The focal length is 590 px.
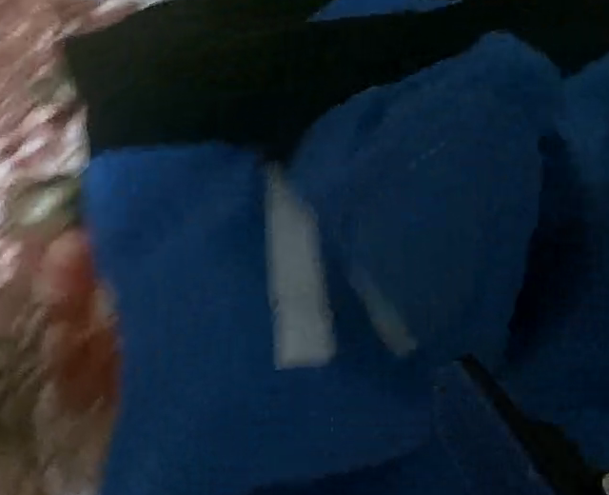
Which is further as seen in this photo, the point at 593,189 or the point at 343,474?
the point at 593,189

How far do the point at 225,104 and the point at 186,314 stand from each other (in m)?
0.109

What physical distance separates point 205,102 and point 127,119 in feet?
0.128

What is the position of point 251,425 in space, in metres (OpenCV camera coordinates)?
(-0.017, 0.063, 0.198)

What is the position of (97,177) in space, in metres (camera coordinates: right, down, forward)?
(-0.095, -0.032, 0.255)

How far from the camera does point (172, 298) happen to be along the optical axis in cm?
22.6

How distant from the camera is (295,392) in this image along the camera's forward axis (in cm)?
20.1

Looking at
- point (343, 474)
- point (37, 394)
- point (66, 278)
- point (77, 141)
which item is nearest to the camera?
point (343, 474)

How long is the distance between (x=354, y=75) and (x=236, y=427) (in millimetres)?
177

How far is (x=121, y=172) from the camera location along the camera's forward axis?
25.4cm

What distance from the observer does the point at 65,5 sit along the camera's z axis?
43.3cm

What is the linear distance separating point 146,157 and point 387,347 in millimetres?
139

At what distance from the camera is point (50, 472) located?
0.714ft

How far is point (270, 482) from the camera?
18.5 cm

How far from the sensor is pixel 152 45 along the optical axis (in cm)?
29.4

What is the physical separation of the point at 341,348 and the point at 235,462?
54mm

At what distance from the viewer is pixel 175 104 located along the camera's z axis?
0.898 ft

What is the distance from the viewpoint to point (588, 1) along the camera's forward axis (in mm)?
281

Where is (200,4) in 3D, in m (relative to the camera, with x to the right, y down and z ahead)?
(-0.057, -0.141, 0.313)

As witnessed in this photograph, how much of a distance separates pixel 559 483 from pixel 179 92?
0.825 feet

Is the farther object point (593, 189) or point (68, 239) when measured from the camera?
point (68, 239)

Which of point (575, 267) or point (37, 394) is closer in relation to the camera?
point (575, 267)

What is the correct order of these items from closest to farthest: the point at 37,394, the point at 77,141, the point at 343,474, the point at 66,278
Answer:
1. the point at 343,474
2. the point at 37,394
3. the point at 66,278
4. the point at 77,141
